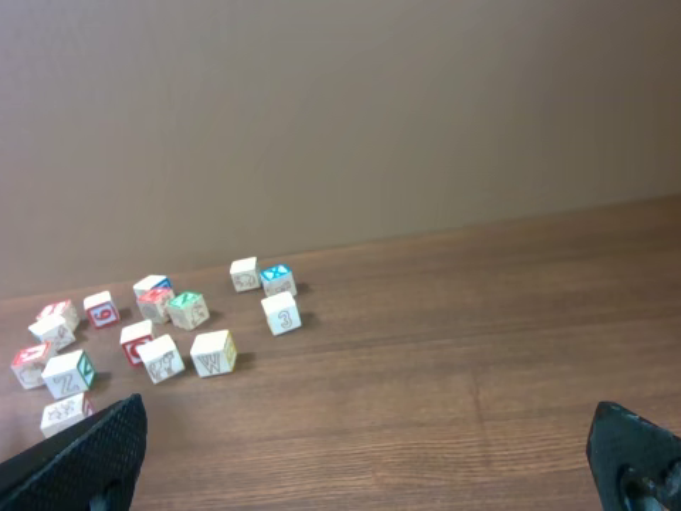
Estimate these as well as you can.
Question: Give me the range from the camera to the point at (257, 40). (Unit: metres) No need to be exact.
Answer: about 0.53 metres

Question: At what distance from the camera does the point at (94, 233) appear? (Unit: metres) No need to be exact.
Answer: about 0.65 metres

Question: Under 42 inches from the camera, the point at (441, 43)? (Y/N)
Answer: Y

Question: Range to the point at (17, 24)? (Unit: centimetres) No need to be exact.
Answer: about 54 centimetres

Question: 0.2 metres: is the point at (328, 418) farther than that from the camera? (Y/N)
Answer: Y

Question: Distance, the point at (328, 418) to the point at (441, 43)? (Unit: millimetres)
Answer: about 425 millimetres

